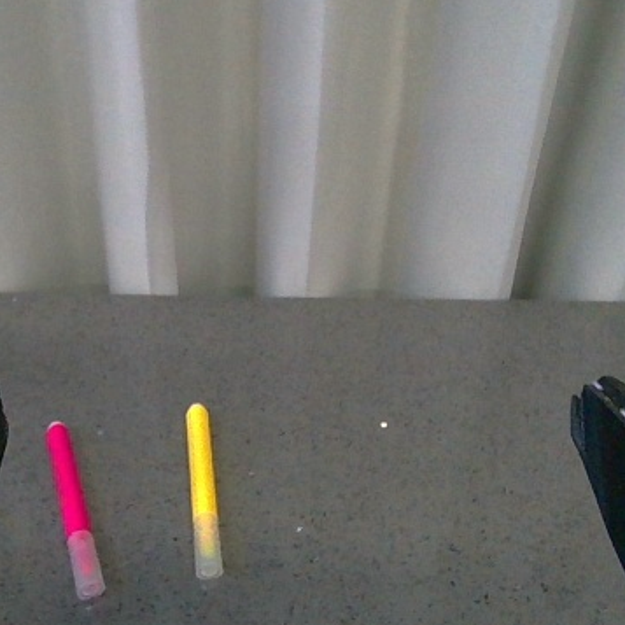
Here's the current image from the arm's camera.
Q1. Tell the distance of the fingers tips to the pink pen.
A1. roughly 0.371 m

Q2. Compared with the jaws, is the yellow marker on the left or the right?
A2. left

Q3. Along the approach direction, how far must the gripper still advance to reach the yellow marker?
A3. roughly 0.224 m

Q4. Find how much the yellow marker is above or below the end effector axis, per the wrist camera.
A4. 0.282 m down

